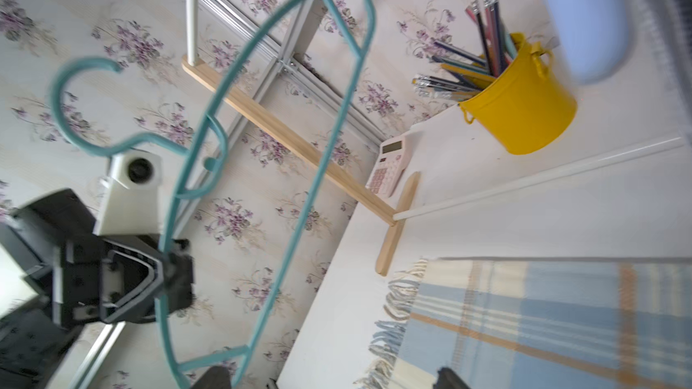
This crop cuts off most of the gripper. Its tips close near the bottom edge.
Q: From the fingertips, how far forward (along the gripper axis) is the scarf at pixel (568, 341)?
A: 10.6 centimetres in the pointing direction.
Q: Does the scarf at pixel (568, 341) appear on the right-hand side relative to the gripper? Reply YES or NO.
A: YES
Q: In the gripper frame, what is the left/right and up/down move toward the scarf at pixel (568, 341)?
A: It's 20.3 centimetres right and 9.8 centimetres down.
